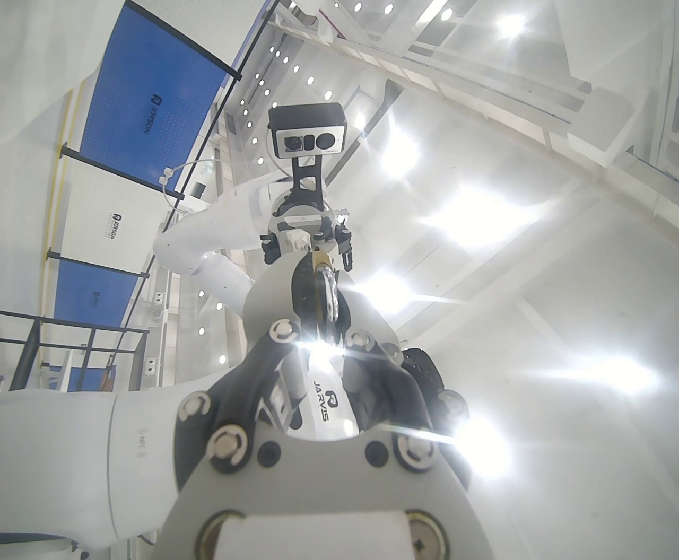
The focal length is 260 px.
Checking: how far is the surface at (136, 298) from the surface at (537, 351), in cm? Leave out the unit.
613
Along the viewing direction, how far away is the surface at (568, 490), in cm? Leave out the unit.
277
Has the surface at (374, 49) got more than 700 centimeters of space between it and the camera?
no
